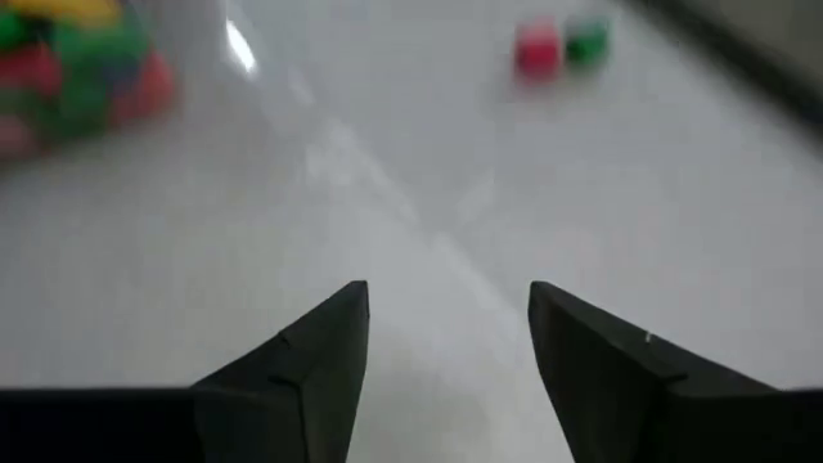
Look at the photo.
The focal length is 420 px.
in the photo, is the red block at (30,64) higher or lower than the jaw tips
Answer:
Higher
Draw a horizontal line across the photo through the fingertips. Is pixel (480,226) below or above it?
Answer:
Above
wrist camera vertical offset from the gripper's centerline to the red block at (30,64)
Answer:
6.4 centimetres up
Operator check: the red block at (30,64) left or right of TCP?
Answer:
Left
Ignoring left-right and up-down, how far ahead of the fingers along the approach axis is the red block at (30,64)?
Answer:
Approximately 23.2 centimetres
